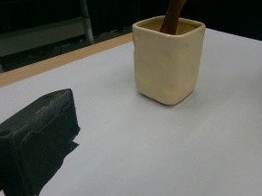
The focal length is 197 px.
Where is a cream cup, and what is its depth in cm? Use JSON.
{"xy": [168, 58], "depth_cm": 24.7}
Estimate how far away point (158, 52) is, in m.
0.250
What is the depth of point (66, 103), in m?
0.076
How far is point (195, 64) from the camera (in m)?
0.287
